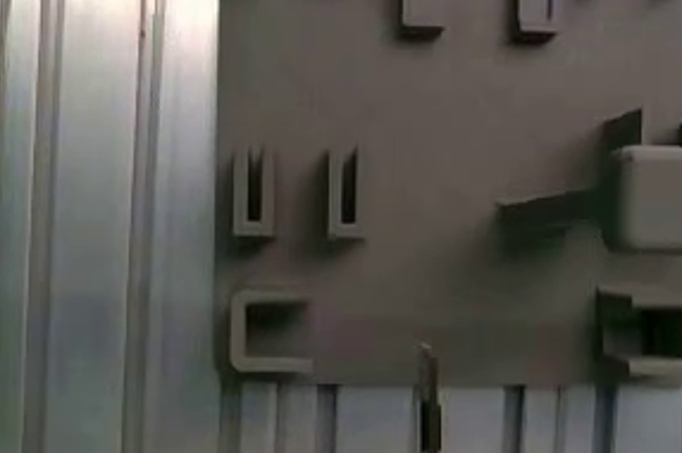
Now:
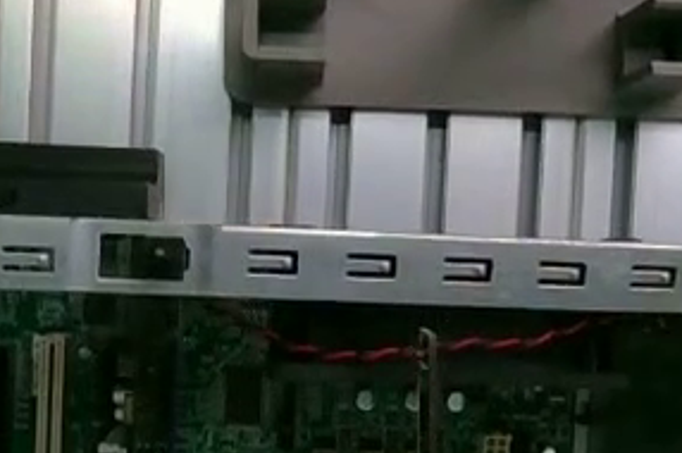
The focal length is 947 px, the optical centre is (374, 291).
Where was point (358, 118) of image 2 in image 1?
[344, 390]
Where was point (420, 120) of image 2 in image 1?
[405, 393]
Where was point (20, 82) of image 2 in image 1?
[15, 364]
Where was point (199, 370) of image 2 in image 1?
out of view
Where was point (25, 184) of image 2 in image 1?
out of view
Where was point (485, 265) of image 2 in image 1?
out of view
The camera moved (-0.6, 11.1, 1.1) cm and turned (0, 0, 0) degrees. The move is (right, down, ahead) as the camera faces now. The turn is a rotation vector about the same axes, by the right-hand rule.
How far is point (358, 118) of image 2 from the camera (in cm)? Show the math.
Same point in image 1: (344, 390)
Lens distortion: small
Without the rotation = (344, 390) rotated by (0, 0, 0) degrees = (344, 390)
Disparity in y = 390 - 118 = 272 px
Pixels from centre = 390 - 291 = 99 px
Depth = (focal length * move down - pixels from centre * move ahead) / disparity = (947 * 11.1 - 99 * 1.1) / 272 = (10511.7 - 108.9) / 272 = 10402.8 / 272 = 38.2 cm
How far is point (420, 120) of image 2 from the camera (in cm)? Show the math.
Same point in image 1: (405, 393)
Lens distortion: small
Without the rotation = (405, 393) rotated by (0, 0, 0) degrees = (405, 393)
Disparity in y = 393 - 120 = 273 px
Pixels from centre = 393 - 291 = 102 px
Depth = (focal length * move down - pixels from centre * move ahead) / disparity = (947 * 11.1 - 102 * 1.1) / 273 = (10511.7 - 112.2) / 273 = 10399.5 / 273 = 38.1 cm
